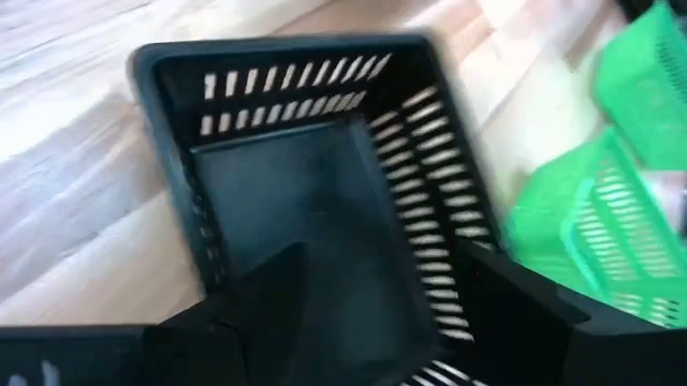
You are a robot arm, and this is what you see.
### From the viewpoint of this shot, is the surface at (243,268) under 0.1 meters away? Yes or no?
No.

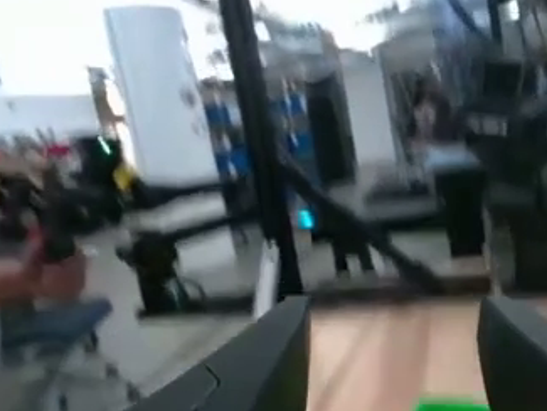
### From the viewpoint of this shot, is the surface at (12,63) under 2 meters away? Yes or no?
No.

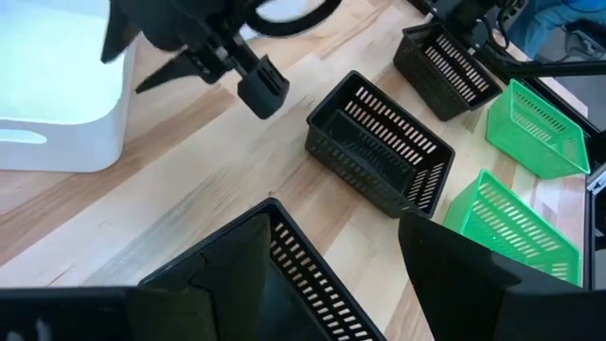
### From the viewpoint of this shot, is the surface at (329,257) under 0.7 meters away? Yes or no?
Yes.

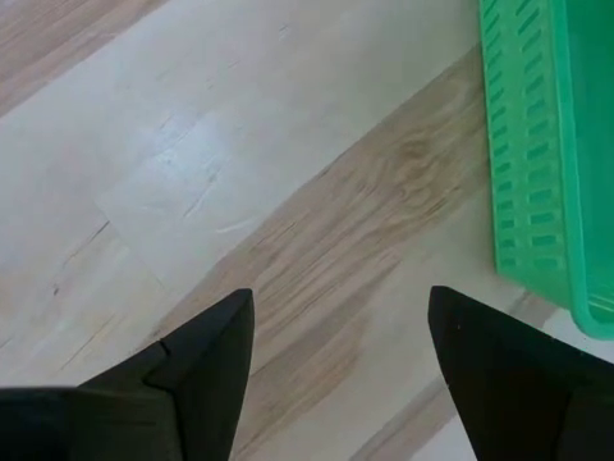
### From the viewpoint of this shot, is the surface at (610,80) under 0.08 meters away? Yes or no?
No.

